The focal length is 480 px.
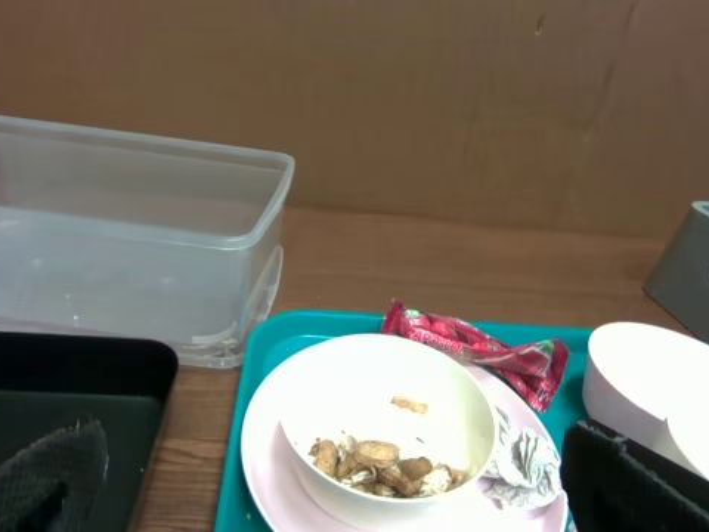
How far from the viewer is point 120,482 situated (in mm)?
254

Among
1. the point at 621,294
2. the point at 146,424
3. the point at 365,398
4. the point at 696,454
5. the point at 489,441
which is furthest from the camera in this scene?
the point at 621,294

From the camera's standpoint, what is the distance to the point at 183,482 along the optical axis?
262 mm

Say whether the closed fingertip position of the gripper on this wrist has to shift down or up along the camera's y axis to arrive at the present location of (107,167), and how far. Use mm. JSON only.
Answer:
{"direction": "up", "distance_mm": 128}

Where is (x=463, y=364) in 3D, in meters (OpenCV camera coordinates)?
(0.075, 0.068, 0.336)

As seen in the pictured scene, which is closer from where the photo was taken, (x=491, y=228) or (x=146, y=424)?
(x=146, y=424)

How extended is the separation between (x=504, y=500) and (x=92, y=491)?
234 millimetres

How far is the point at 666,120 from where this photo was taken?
586 millimetres

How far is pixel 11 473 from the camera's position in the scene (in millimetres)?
67

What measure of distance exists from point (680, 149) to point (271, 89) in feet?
1.66

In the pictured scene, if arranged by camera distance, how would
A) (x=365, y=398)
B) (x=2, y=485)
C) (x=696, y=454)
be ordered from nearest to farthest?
1. (x=2, y=485)
2. (x=696, y=454)
3. (x=365, y=398)

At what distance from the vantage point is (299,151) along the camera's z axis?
0.57 m

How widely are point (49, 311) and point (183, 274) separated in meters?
0.12

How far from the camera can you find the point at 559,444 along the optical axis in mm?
319

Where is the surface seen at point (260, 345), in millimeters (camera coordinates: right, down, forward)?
(-70, 58, 353)

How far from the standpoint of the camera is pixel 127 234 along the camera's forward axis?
28.9 cm

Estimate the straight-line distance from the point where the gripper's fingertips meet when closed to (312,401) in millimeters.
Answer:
225

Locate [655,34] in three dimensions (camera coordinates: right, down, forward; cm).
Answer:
(32.9, -25.4, 53.5)

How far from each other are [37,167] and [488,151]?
0.49 m

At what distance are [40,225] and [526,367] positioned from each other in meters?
0.33

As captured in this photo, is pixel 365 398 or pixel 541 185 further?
pixel 541 185

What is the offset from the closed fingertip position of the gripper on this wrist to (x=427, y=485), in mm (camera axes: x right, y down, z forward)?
(42, 78, 151)

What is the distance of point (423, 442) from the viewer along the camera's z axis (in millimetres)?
299

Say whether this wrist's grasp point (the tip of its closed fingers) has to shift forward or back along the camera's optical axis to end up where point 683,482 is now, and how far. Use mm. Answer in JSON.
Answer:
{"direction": "back", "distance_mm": 26}

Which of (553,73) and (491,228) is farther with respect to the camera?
(491,228)

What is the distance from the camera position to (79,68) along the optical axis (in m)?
0.51

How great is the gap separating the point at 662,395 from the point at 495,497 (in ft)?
0.55
